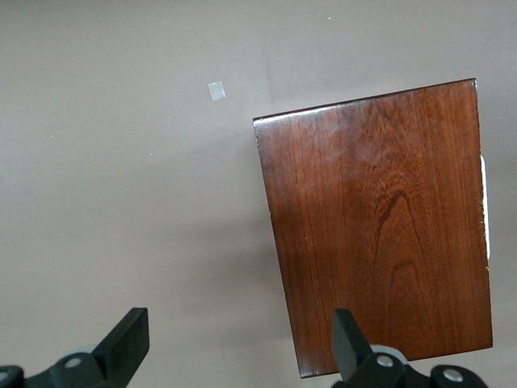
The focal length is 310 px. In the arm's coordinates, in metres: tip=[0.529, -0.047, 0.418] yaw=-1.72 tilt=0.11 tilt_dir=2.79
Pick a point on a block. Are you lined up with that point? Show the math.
Block: pixel (372, 179)
Going straight down, the gripper lands at: (260, 186)
Gap right in the image ≈ 0.139 m
Gap up in the image ≈ 0.039 m
Image right, in the arm's axes = (cos(yaw), sin(yaw)) = (cos(-1.72), sin(-1.72)) = (-0.149, -0.989)
Image up, in the arm's axes = (-sin(yaw), cos(yaw)) = (0.989, -0.149)
Move = gap right × image right + gap up × image up = 0.139 × (-0.149, -0.989) + 0.039 × (0.989, -0.149) = (0.018, -0.143) m
Target = tip + move = (0.529, -0.047) + (0.018, -0.143) = (0.547, -0.190) m
Distance to move = √(0.018² + (-0.143)²) = 0.144 m
Lined up (within 0.02 m)? 0.144 ≥ 0.02, so no
